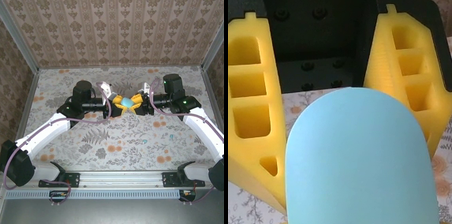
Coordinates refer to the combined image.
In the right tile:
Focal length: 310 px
Query: Roughly how far is the case at (359, 211) from the point at (273, 29) in the actual scene?
Result: I get 9.5 centimetres.
Query: Between the point at (382, 127) and the point at (273, 29), which is further from where the shot was taken?
Result: The point at (273, 29), by depth.
Query: Compare the case at (359, 211) with the point at (335, 81): which one is closer to the camera?
Result: Pretty sure it's the case at (359, 211).
Query: Estimate how far from the lens the point at (230, 106) is.
Result: Its depth is about 9.3 centimetres.
Query: Give me the range from the camera to the point at (360, 206).
Result: 7.5 centimetres from the camera.
